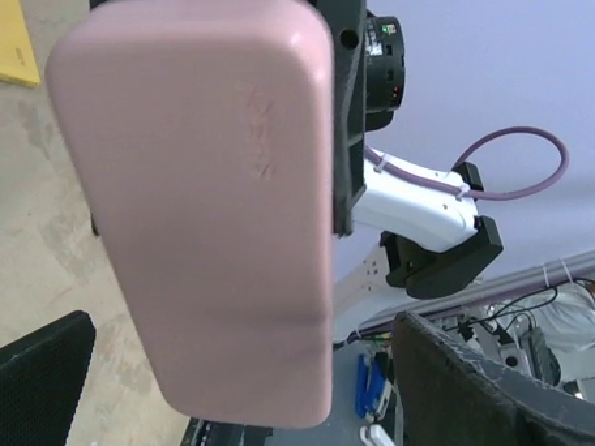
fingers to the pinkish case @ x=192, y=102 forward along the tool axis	0.022 meters
